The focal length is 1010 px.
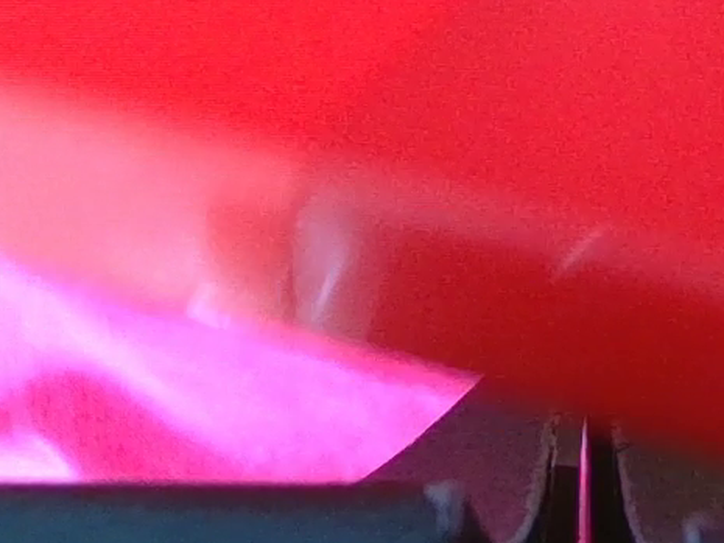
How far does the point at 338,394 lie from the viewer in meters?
0.18

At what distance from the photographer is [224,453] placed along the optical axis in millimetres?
193

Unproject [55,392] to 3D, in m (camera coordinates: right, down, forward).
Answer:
(-0.053, 0.021, 0.202)

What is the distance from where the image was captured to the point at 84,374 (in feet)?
0.65

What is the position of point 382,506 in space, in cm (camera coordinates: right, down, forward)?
(0.1, 0.8, 3.5)

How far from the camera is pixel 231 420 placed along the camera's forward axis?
0.19 metres

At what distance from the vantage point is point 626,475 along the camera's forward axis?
3.11 inches

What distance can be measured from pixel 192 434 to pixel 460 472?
0.12 meters

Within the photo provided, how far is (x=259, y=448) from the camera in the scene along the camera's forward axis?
0.19 metres

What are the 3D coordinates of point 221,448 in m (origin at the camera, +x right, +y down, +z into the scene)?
(-0.023, 0.031, 0.193)

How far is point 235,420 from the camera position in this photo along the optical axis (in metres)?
0.19

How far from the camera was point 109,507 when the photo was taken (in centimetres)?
3.7

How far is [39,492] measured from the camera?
0.04 metres
